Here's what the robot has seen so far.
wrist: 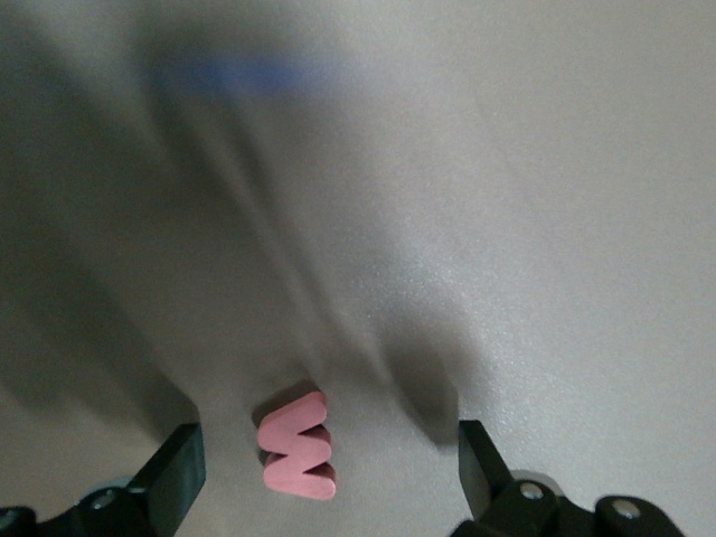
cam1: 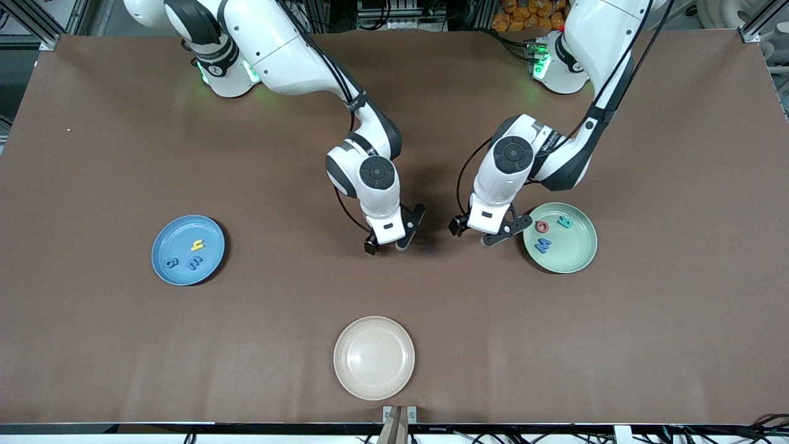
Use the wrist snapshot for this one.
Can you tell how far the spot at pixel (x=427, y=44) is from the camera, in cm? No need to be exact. 14
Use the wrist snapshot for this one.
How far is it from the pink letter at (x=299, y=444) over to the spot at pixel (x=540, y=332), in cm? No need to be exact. 9
